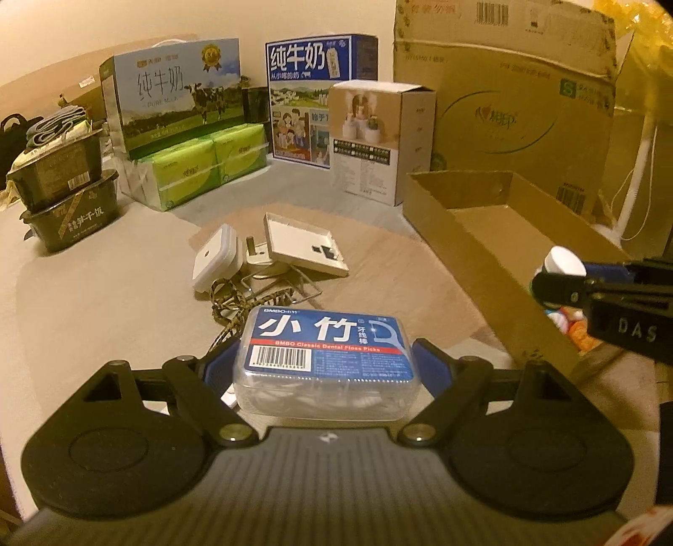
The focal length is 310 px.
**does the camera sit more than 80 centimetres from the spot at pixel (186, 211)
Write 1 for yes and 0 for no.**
0

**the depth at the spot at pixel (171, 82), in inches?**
17.4 inches.

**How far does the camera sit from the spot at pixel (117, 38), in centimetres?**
100.5 centimetres.

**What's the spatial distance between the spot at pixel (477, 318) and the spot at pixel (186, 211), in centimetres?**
45.3 centimetres.

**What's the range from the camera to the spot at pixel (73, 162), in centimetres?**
37.1 centimetres.

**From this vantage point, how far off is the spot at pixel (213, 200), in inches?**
20.1 inches.

